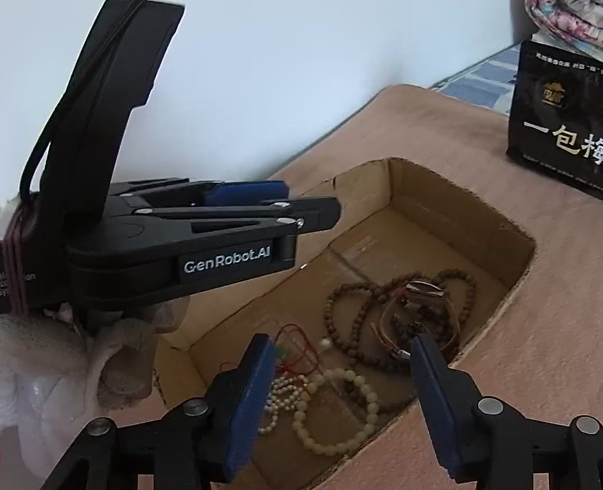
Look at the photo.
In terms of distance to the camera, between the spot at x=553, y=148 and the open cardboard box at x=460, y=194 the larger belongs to the spot at x=553, y=148.
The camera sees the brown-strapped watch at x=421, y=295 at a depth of 226 millimeters.
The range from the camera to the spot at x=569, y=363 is 183 millimeters.
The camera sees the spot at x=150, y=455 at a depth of 64 millimeters.
